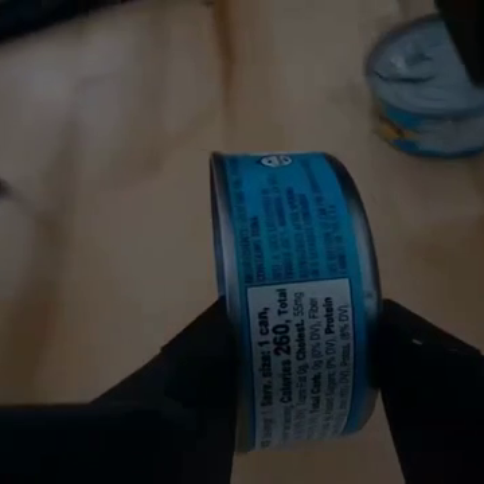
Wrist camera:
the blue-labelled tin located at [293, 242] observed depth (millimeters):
97
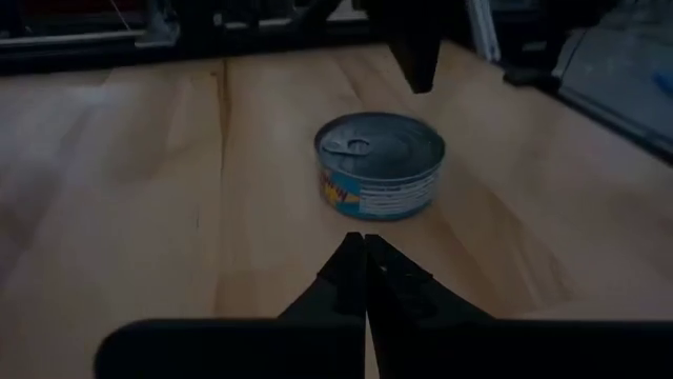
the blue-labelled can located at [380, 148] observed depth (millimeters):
218
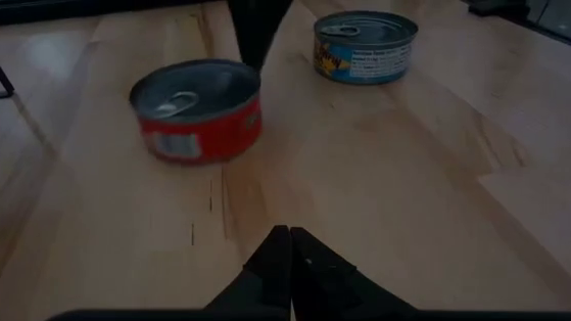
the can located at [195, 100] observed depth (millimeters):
203
